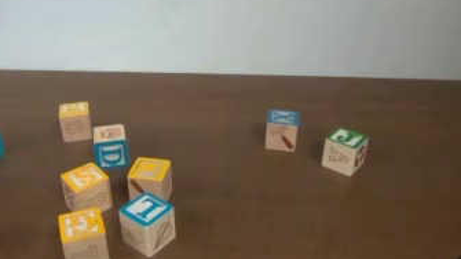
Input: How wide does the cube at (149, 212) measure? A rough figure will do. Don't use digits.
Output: Five centimetres
